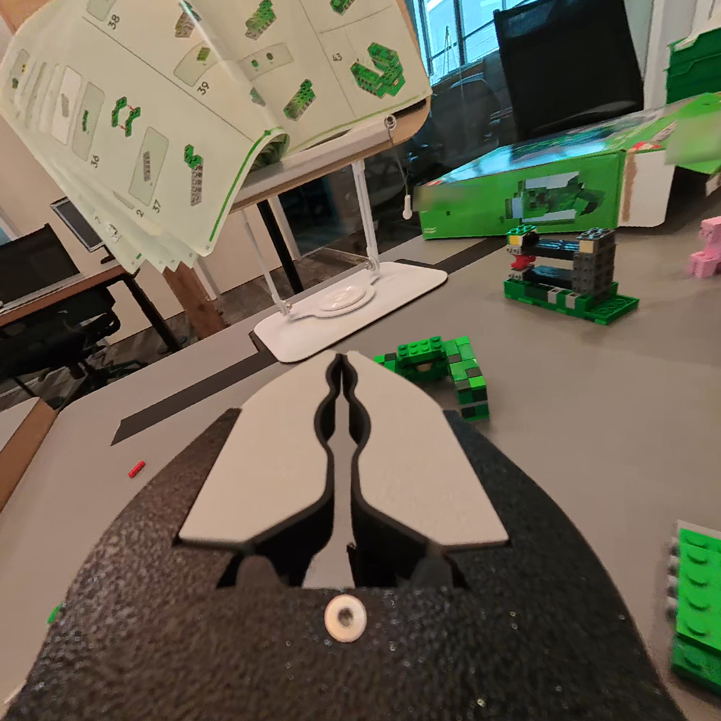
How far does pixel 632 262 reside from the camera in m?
0.33

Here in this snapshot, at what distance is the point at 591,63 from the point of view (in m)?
1.17

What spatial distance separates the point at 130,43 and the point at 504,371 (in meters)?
0.37

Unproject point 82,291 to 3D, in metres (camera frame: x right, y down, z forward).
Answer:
(-1.102, -0.267, 1.320)

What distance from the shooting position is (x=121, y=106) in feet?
0.89

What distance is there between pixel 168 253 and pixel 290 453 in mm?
292

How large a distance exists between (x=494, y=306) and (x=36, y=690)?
350mm

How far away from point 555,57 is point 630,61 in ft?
0.87

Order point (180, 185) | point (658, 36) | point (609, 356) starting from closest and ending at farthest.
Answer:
point (609, 356), point (180, 185), point (658, 36)

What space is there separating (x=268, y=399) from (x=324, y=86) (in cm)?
36.5

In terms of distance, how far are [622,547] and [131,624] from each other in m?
0.17

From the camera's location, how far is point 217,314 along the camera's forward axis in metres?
2.38

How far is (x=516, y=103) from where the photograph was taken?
1.12 metres

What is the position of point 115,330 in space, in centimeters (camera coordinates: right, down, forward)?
(-153.4, -17.9, 208.0)

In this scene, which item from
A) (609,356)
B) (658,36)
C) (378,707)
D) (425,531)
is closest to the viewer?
(378,707)

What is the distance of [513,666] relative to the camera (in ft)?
0.14

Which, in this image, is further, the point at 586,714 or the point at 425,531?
the point at 425,531

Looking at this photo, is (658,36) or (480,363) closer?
(480,363)

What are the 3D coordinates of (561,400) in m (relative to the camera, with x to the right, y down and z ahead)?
(0.120, 0.026, 0.214)

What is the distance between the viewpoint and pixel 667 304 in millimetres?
262

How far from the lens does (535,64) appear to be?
1.13 meters

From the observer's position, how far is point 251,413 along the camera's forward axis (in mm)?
92

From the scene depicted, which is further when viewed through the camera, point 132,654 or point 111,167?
point 111,167
